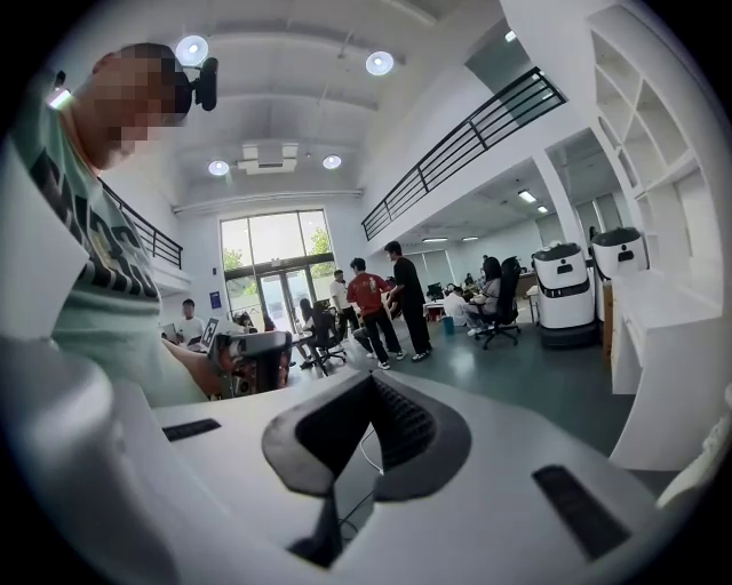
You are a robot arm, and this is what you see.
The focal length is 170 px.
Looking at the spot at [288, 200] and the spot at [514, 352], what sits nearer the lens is the spot at [514, 352].
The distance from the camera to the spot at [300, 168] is 17.1 feet.
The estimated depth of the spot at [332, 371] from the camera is 9.2 feet.
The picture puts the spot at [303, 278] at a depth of 18.6 feet.
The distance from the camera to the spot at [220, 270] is 14.3 feet.
